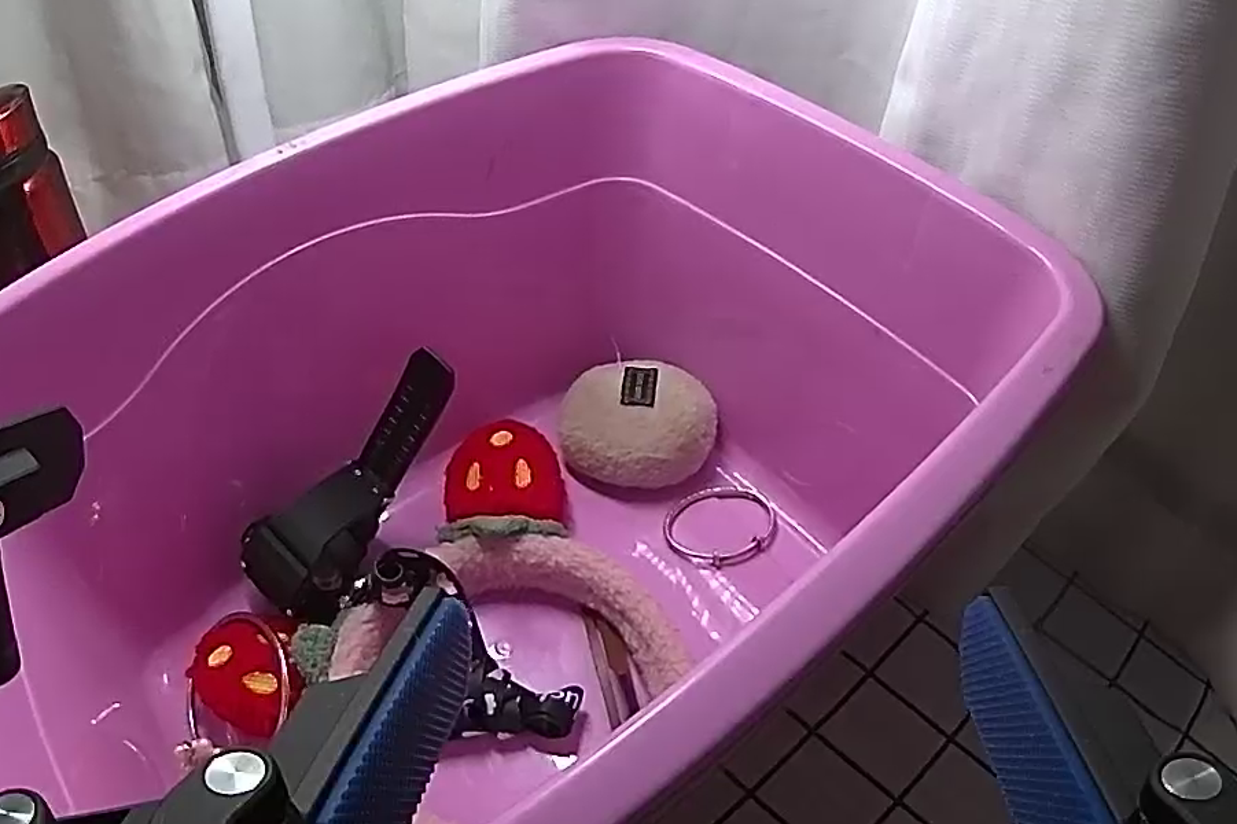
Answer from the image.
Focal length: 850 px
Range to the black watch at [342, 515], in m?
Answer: Somewhere near 0.316 metres.
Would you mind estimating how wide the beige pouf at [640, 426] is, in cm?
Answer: 7.8 centimetres wide.
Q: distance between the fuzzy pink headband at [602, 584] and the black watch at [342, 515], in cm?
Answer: Roughly 11.0 centimetres.
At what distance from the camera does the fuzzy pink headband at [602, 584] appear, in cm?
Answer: The depth is 33.8 centimetres.
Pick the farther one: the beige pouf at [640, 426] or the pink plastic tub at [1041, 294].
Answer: The beige pouf is the farther one.
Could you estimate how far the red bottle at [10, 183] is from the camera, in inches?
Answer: Estimated at 13.0 inches.
